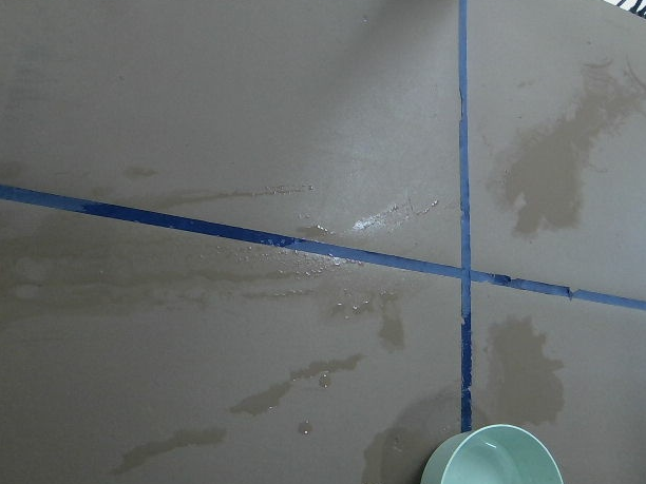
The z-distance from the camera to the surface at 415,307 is 0.43 m.
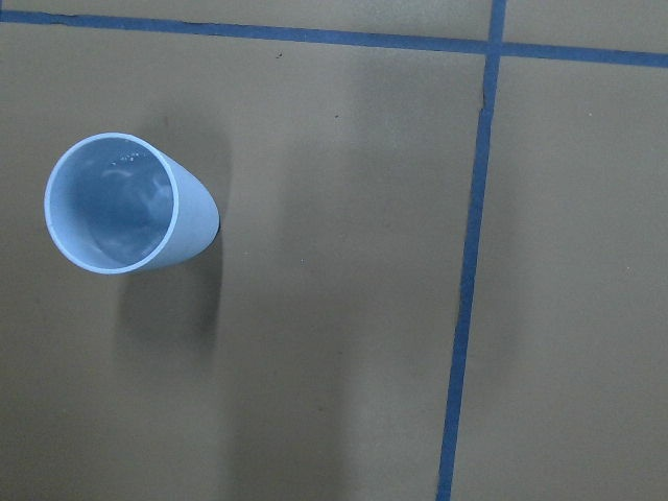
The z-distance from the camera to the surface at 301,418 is 0.36 m.
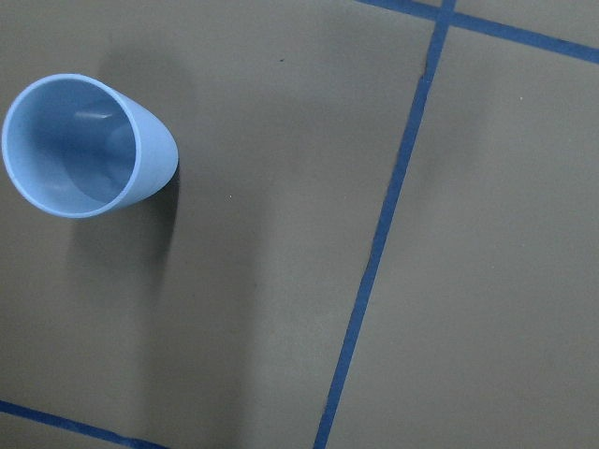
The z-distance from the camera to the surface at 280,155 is 0.34 m.
